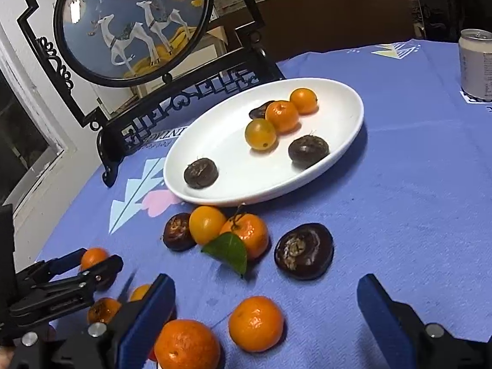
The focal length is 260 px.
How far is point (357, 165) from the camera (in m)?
0.25
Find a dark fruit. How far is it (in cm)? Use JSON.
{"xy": [304, 252], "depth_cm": 18.4}
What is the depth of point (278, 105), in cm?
30.1
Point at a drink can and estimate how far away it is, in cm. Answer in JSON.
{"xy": [473, 72], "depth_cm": 22.6}
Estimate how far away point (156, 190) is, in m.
0.36
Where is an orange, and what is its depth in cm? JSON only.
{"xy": [187, 349], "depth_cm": 14.3}
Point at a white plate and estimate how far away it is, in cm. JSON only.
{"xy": [252, 177], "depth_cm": 28.5}
